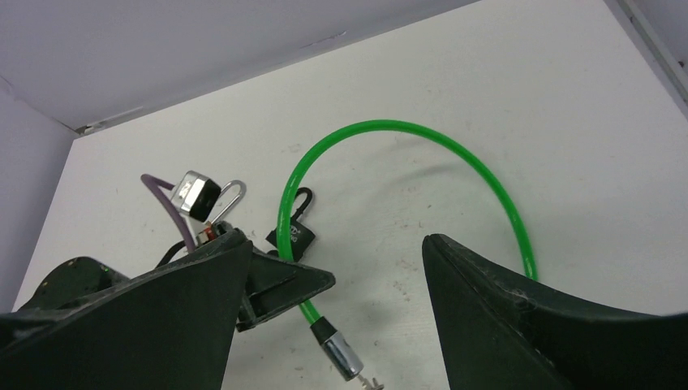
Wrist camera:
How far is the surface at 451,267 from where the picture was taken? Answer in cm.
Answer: ~11.2 cm
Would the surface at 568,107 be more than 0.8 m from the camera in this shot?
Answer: No
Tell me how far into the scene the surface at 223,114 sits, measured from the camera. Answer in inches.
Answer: ~27.5 in
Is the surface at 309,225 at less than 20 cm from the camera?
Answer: No
